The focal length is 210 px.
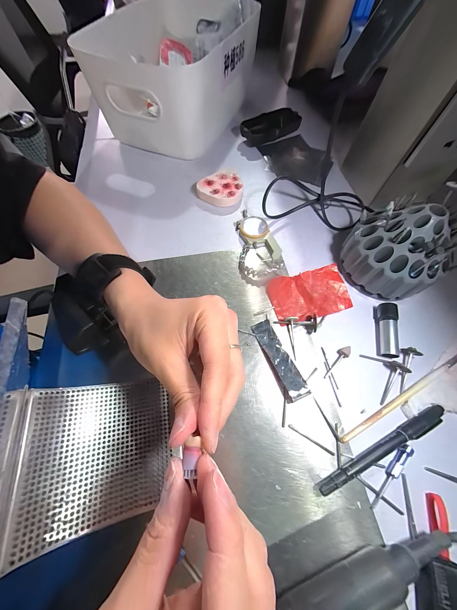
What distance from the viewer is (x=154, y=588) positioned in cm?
9.2

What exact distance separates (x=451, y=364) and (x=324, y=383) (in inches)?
5.45

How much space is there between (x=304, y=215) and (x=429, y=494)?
33.1 centimetres

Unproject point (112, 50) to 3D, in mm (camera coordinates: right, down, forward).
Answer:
(-147, -324, 272)

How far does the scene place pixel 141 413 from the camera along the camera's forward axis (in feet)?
0.640

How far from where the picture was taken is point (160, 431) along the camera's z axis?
0.632 ft

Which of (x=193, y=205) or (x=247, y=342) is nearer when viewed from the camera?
(x=247, y=342)

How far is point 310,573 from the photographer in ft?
0.523

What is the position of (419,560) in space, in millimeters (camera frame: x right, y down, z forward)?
(135, 181, 152)

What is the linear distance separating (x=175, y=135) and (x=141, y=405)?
0.387m

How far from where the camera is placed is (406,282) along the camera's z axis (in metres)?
0.221

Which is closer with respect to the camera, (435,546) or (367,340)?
(435,546)

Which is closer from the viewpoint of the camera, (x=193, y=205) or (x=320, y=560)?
(x=320, y=560)

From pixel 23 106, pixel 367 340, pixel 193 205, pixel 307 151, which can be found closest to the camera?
pixel 367 340

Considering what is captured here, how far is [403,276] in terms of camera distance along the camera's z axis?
8.61 inches

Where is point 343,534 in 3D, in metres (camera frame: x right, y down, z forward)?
(0.092, 0.183, 0.171)

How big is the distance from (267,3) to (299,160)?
433mm

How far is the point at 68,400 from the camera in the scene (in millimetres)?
172

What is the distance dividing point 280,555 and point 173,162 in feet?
1.666

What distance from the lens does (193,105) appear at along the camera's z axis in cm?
30.9

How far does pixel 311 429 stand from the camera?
0.201 meters

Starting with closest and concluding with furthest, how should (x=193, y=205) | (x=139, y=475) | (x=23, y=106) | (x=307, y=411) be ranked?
(x=139, y=475) → (x=307, y=411) → (x=193, y=205) → (x=23, y=106)

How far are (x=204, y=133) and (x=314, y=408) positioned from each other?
0.430 m
